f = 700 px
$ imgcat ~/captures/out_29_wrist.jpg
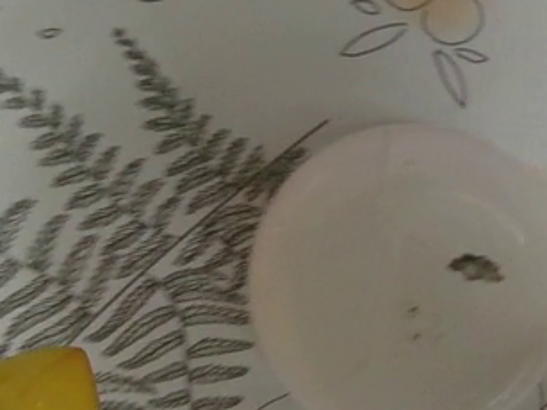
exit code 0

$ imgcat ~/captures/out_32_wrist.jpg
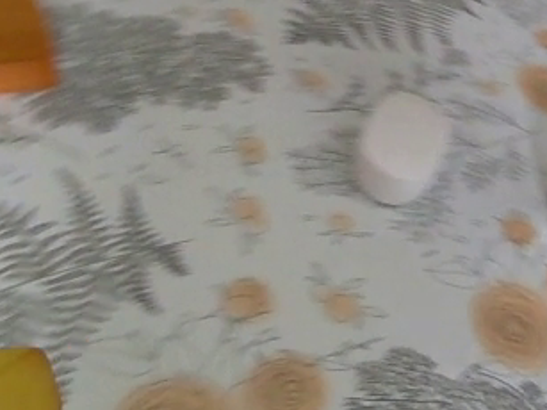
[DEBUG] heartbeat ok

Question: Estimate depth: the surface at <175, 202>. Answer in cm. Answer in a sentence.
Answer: The surface at <175, 202> has a depth from the camera of 30.7 cm.

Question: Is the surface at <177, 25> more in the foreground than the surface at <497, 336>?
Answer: no

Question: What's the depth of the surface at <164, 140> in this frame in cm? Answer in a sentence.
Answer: Along the camera's viewing axis, the surface at <164, 140> is 32.7 cm out.

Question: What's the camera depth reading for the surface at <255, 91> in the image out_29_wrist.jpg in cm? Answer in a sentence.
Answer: The distance from the camera to the surface at <255, 91> in the image out_29_wrist.jpg is 11.7 cm.

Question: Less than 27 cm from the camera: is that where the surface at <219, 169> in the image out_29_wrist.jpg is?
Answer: yes

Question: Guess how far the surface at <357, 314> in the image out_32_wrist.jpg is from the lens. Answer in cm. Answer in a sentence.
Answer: The surface at <357, 314> in the image out_32_wrist.jpg appears at a camera distance of 28.9 cm.

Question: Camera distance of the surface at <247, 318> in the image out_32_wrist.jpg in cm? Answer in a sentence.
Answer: The range from the camera to the surface at <247, 318> in the image out_32_wrist.jpg is 28.0 cm.

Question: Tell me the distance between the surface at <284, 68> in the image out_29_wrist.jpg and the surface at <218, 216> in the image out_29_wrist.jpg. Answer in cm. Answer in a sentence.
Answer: The straight-line distance between the surface at <284, 68> in the image out_29_wrist.jpg and the surface at <218, 216> in the image out_29_wrist.jpg is 2.8 cm.

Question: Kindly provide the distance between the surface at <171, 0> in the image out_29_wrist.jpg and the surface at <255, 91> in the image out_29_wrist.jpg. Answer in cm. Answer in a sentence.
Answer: Between the surface at <171, 0> in the image out_29_wrist.jpg and the surface at <255, 91> in the image out_29_wrist.jpg, the distance is 2.0 cm.

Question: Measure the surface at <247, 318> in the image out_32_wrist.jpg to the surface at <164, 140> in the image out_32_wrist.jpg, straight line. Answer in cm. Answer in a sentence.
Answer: Measured point to point, the surface at <247, 318> in the image out_32_wrist.jpg and the surface at <164, 140> in the image out_32_wrist.jpg are 9.5 cm apart.

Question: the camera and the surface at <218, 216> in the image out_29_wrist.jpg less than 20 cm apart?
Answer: yes

